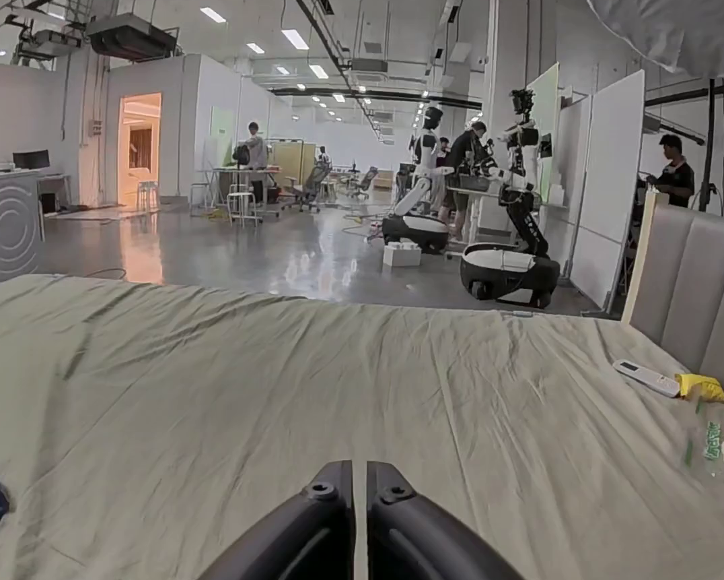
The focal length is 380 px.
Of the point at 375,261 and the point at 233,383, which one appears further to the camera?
the point at 375,261

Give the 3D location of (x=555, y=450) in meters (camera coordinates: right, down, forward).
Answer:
(0.259, 0.213, 0.439)

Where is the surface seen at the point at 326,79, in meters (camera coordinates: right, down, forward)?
(-0.711, -4.183, 6.878)

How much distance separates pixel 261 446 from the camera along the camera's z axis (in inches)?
16.86

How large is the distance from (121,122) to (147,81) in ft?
3.129

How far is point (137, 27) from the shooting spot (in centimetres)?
475.6

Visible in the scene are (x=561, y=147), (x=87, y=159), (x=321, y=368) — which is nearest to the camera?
(x=321, y=368)

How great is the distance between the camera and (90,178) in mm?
5975

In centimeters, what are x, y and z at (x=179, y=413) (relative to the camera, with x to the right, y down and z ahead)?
(-24.9, 16.6, 46.5)

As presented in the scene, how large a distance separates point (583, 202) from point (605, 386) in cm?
296.6

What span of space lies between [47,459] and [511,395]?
66.9cm

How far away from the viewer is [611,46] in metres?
5.093

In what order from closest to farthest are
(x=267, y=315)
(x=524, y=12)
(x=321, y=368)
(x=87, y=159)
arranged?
(x=321, y=368)
(x=267, y=315)
(x=524, y=12)
(x=87, y=159)

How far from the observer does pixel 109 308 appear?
0.779 metres

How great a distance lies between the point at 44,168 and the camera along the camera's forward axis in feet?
17.592

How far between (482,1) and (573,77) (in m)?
2.056

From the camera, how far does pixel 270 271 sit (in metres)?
3.150

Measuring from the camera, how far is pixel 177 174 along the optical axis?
640.9 centimetres

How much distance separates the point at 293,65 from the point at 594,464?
26.980 ft

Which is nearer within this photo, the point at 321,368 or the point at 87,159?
the point at 321,368

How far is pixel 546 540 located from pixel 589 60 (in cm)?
760.5

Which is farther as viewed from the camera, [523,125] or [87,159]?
[87,159]

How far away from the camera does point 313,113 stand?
6.773 meters
